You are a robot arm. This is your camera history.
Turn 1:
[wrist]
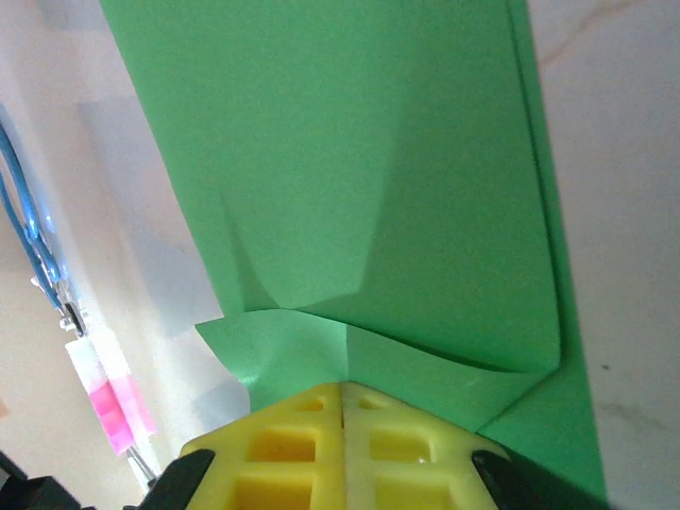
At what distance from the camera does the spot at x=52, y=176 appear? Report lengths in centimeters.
28.0

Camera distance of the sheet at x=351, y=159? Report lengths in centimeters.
6.9

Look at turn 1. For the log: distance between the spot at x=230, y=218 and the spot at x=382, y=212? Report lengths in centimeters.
5.2

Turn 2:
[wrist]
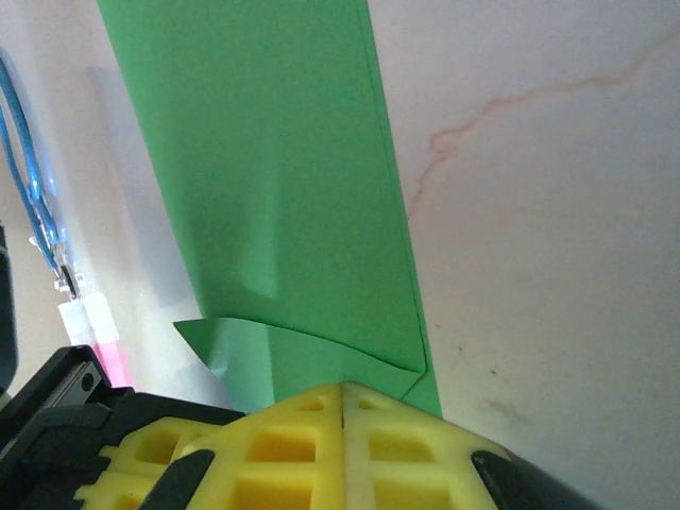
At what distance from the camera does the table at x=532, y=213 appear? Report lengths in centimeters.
4.9

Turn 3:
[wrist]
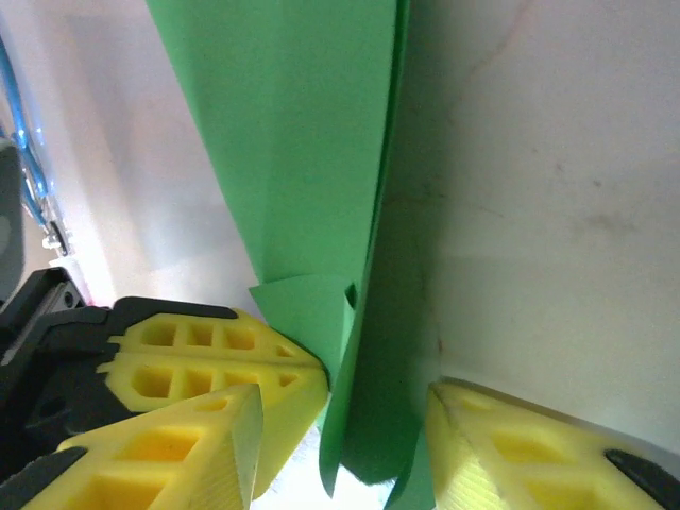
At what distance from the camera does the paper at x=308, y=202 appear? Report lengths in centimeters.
11.2

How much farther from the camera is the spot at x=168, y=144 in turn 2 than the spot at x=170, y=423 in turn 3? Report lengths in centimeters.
5.7

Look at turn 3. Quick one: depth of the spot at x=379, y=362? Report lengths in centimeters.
11.4

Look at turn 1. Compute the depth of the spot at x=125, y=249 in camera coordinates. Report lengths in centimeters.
20.1

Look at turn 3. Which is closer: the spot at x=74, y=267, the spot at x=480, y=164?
spot at x=480, y=164

